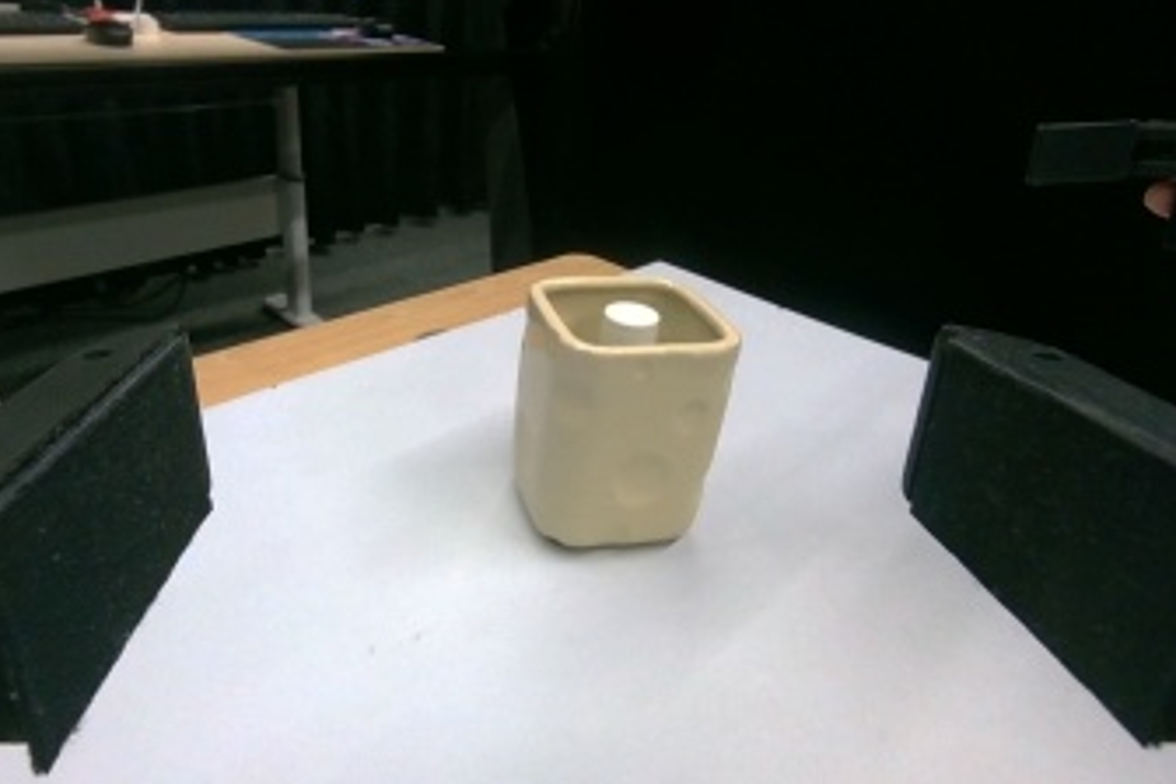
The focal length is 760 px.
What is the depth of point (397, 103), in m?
2.562
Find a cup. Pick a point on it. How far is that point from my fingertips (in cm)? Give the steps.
Where the fingertips would meet: at (534, 356), depth ≈ 10.8 cm
Cup: at (624, 411), depth ≈ 31.7 cm
Forward = object depth − fingertip depth = 31.7 − 10.8 = 20.9 cm
Right of the fingertips ≈ 4.7 cm
Down from the fingertips ≈ 1.4 cm
Straight-line distance = √(forward² + right² + down²) = √(20.9² + 4.7² + 1.4²) = 21.5 cm
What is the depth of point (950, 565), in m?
0.365
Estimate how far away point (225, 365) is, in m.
0.534
